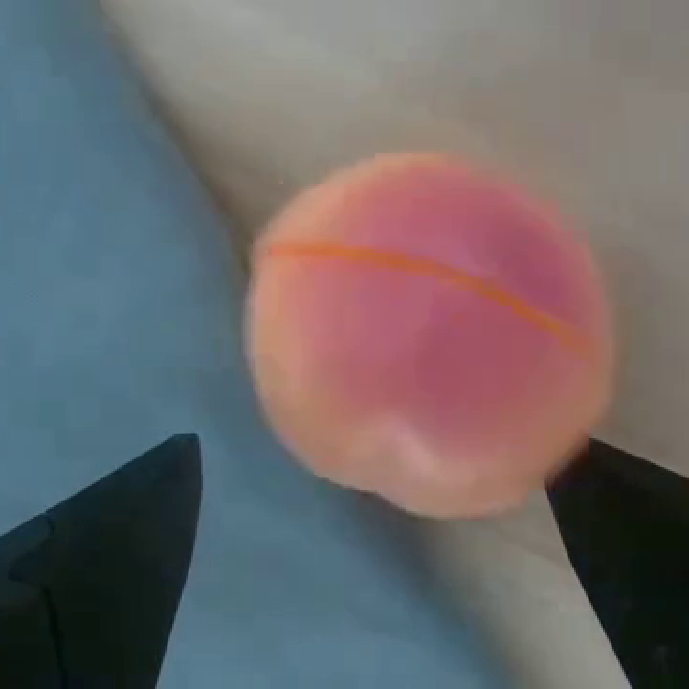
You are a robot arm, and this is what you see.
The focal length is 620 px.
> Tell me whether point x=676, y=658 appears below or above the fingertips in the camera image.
Below.
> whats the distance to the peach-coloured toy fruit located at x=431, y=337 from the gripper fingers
33 millimetres.
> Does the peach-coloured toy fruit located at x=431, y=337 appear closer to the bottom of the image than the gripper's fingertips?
No.
